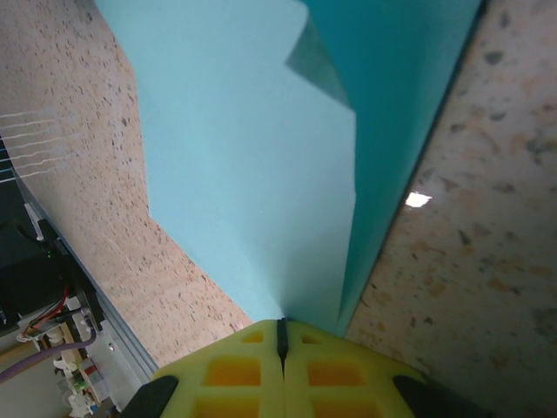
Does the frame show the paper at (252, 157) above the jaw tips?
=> Yes.
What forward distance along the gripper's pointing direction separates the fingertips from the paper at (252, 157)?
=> 6 mm.
